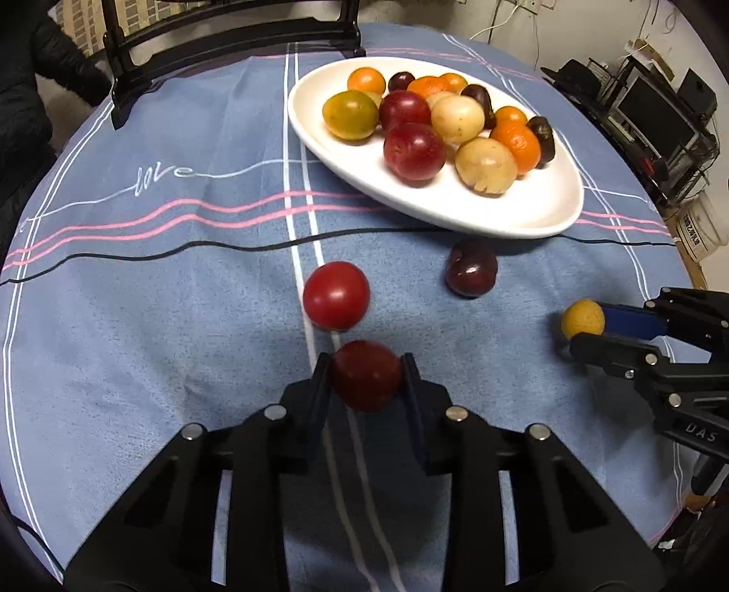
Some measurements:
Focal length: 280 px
Question: Tell me the distance from the viewpoint to the surface at (429, 118).
Answer: about 16.6 centimetres

Question: Say whether the surface at (540, 282) sits closer to the lens than the surface at (279, 297) does.
Answer: no

Question: Need depth of the surface at (361, 94) from the camera.
Answer: about 16.4 centimetres

